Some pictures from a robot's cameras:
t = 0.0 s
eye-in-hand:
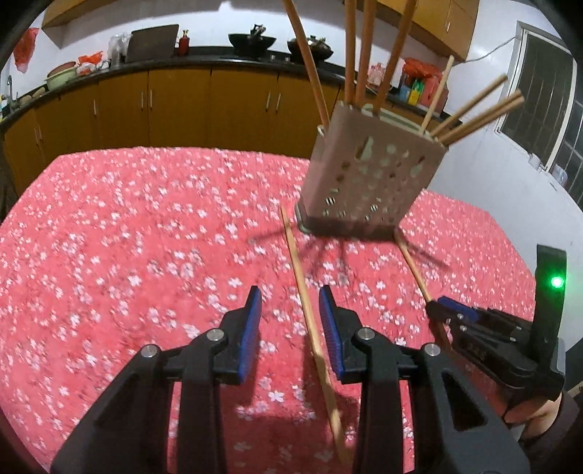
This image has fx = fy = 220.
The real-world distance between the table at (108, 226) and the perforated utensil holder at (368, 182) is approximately 28.1 cm.
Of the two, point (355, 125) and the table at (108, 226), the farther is the table at (108, 226).
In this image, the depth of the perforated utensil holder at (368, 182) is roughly 20.8 cm.
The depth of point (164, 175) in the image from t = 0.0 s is 26.8 cm.
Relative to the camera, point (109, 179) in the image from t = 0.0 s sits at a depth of 23.8 cm.
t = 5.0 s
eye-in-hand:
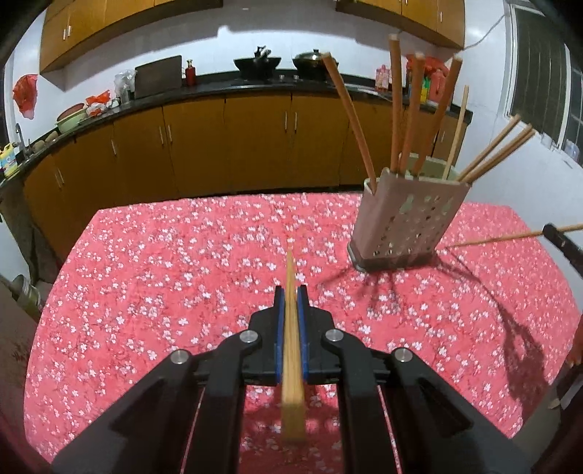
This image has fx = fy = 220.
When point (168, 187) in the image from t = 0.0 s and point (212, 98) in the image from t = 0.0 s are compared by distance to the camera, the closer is point (168, 187) in the image from t = 0.0 s.
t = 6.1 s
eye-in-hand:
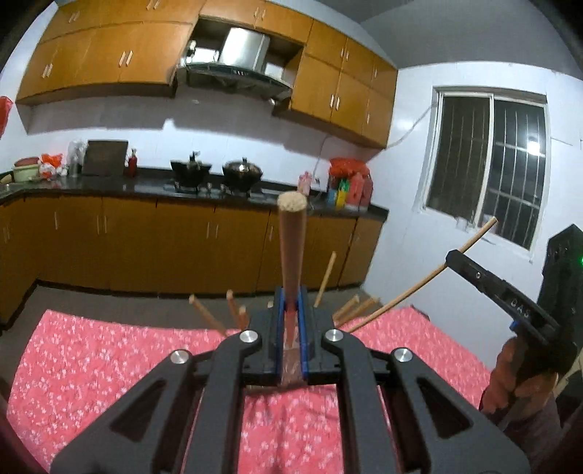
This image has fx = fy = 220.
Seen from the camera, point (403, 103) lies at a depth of 176.9 cm.
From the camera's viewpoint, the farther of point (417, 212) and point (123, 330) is point (417, 212).
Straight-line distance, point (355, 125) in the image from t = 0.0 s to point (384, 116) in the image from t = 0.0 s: 8.1 cm.
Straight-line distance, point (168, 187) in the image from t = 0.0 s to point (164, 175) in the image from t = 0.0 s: 3.2 cm.
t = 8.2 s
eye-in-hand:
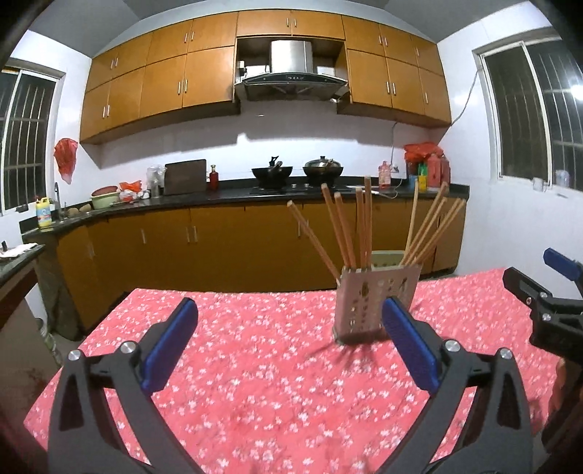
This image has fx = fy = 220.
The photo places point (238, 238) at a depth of 147.7 cm.
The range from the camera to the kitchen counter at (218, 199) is 139.6 cm.
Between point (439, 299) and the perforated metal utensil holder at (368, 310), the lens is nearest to the perforated metal utensil holder at (368, 310).
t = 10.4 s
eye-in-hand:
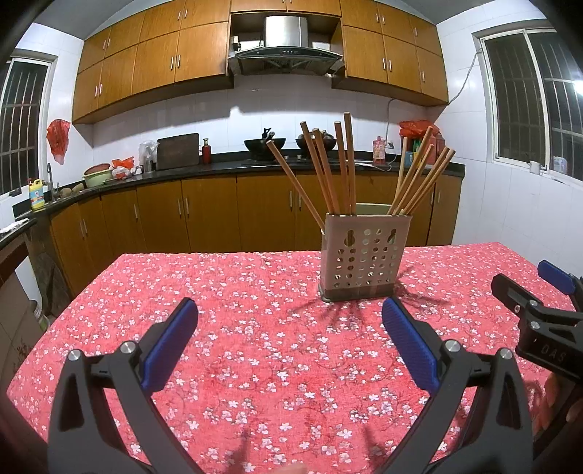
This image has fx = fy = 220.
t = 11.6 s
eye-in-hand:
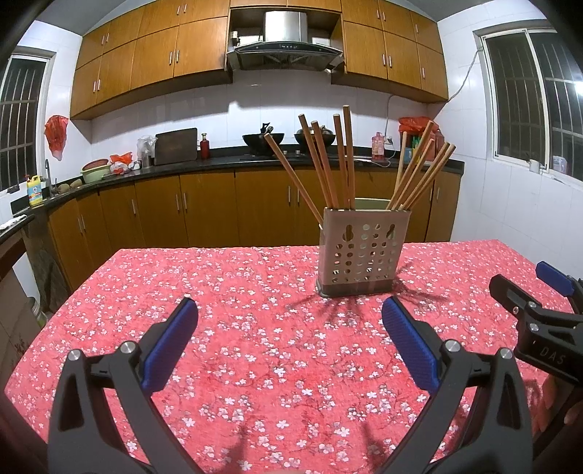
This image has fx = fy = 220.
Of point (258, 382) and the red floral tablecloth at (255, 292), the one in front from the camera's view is point (258, 382).
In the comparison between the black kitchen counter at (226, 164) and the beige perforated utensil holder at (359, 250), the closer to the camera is the beige perforated utensil holder.
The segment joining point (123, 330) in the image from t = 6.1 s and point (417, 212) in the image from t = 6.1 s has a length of 206.4 cm.
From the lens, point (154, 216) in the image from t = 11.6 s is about 138.8 cm away.
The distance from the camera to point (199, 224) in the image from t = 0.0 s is 22.2 cm.
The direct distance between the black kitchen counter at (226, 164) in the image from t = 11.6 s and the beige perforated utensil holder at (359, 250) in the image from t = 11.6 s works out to 123.2 cm.
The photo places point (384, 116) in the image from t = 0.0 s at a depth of 20.6 cm.
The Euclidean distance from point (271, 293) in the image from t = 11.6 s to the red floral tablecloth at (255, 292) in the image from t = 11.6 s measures 2.6 cm.
